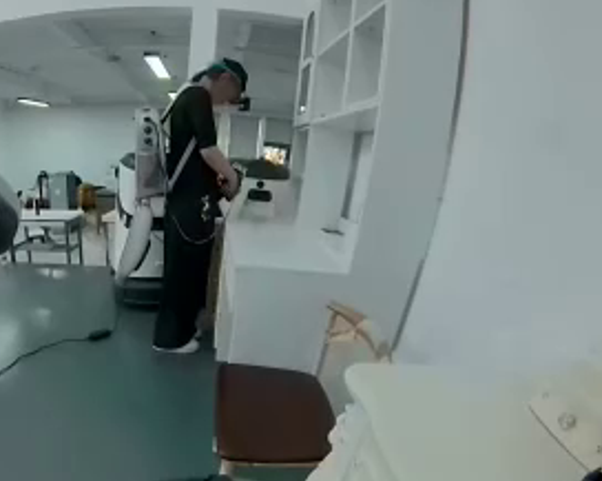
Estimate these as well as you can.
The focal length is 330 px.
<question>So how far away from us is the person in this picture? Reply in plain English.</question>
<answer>The camera is 154.1 cm from the person.</answer>
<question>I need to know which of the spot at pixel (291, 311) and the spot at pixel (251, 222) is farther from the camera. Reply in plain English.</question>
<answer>The spot at pixel (251, 222) is the farther one.</answer>
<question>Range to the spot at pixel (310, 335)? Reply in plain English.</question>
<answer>Somewhere near 110.2 cm.</answer>
